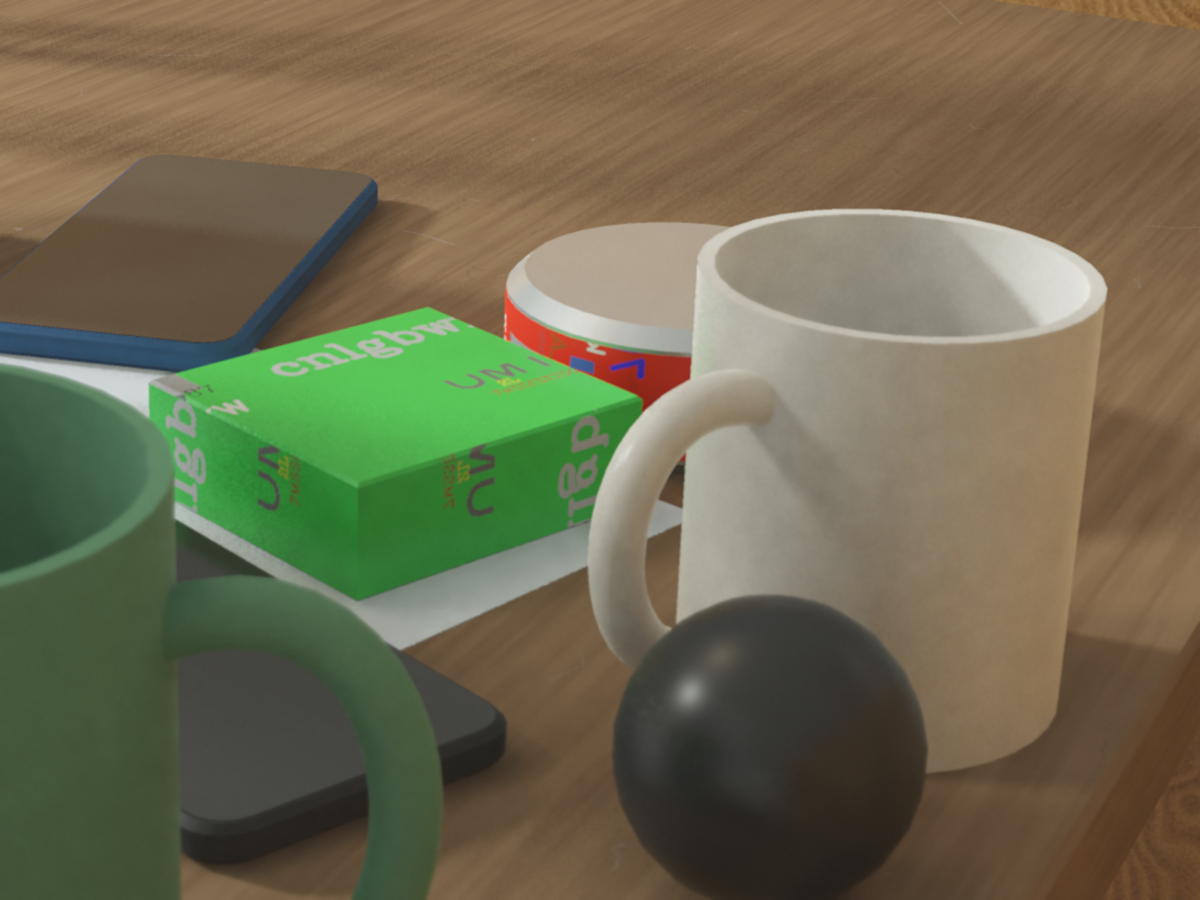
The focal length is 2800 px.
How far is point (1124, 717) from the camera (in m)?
0.537
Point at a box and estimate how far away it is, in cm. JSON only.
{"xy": [390, 448], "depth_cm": 57.5}
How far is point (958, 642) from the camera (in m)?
0.504
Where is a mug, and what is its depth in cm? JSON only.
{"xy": [878, 454], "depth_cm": 48.8}
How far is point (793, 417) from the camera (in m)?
0.492
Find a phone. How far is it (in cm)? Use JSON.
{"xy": [180, 262], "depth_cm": 73.1}
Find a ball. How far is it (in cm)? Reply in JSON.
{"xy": [769, 751], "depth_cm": 43.8}
